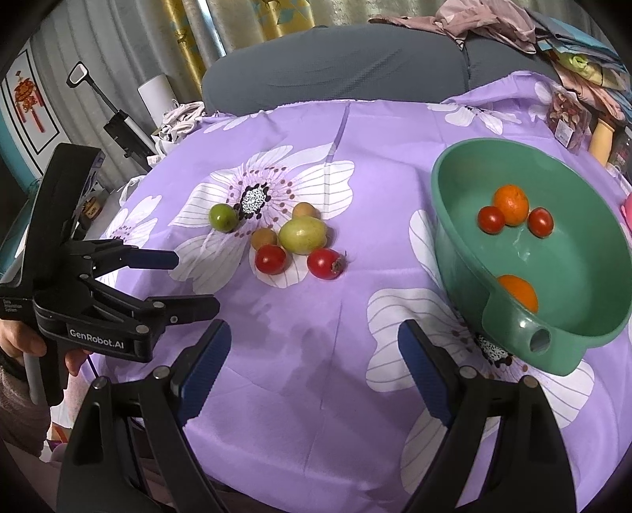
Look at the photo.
How far is pixel column 336, row 343 from me, looking through this camera in mm?
Answer: 162 millimeters
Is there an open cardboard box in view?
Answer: no
Is there a green bowl in view?
Answer: yes
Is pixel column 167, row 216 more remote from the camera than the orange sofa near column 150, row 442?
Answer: I can't see the orange sofa here.
I'd like the distance from the camera to pixel column 516, row 181. (Unit: mm)
Answer: 181 millimeters
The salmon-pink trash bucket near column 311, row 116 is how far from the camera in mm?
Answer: The camera can't see the salmon-pink trash bucket from here.
